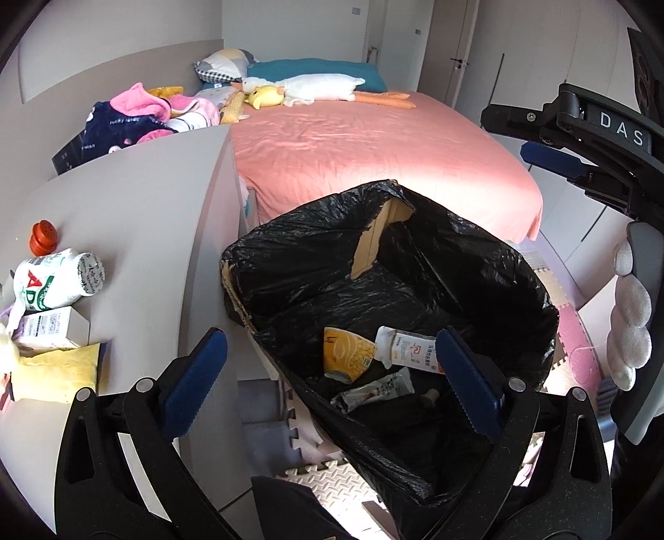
[request] Find the distance between the yellow paper cup located at (347, 353) and the camera. Round it. Reply in plain English.
[reply] The depth at the yellow paper cup located at (347, 353) is 0.41 meters.
[request] How far off is the black trash bag located at (429, 270) from whoever took this picture? Round it. Reply in plain English.
[reply] Measured from the camera, the black trash bag located at (429, 270) is 0.46 meters away.
[request] What's the range from the camera to the crumpled wrapper located at (373, 390)? Round it. Reply in plain English.
[reply] Along the camera's viewing axis, the crumpled wrapper located at (373, 390) is 0.38 meters out.
[request] I'm checking: the spot at (367, 129) further than 0.79 meters from the camera? (yes/no)
[reply] Yes.
[request] Pick the nearer of the grey nightstand located at (145, 215) and the white carton located at (410, 351). Reply in plain English.
[reply] Comparing the grey nightstand located at (145, 215) with the white carton located at (410, 351), the nearer to the camera is the grey nightstand.
[request] What is the direct line distance between the crumpled wrapper located at (373, 390) and the black trash bag located at (429, 270)? Round it. Reply in plain English.
[reply] The black trash bag located at (429, 270) lies at a distance from the crumpled wrapper located at (373, 390) of about 0.24 meters.
[request] Measure the white carton located at (410, 351) to the grey nightstand located at (145, 215), straight line. Round it. Reply in plain English.
[reply] A string stretched from the white carton located at (410, 351) to the grey nightstand located at (145, 215) would measure 0.43 meters.
[request] Depth to the spot at (321, 344), please. Round it. Reply in plain English.
[reply] In this image, the depth of the spot at (321, 344) is roughly 0.43 meters.
